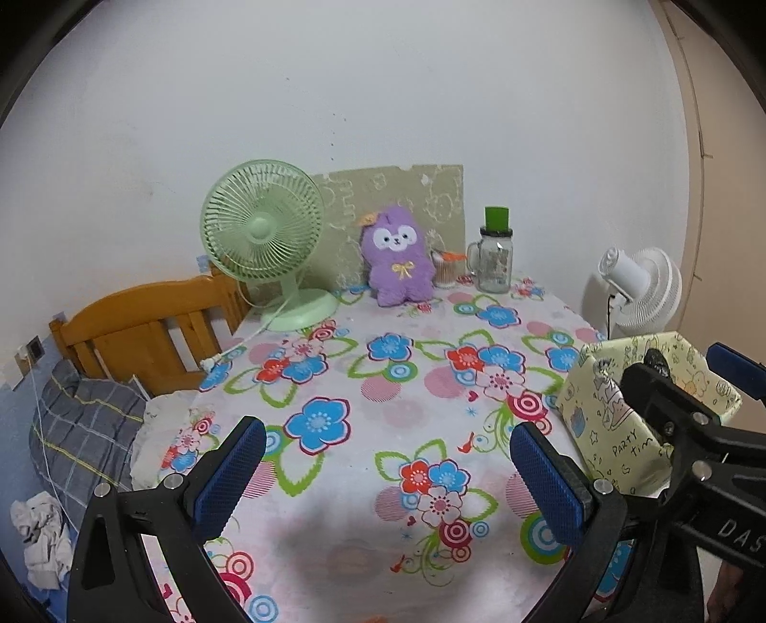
Confirm or deny: the purple plush toy is wider than 2 inches.
Yes.
What is the true 3D distance from the green desk fan at (x=264, y=213) to the purple plush toy at (x=402, y=271)?
11.3 inches.
Where along the depth axis is the purple plush toy, counting from the camera?
22.6 inches.
Estimate the distance between the camera and the green desk fan.
15.7 inches.
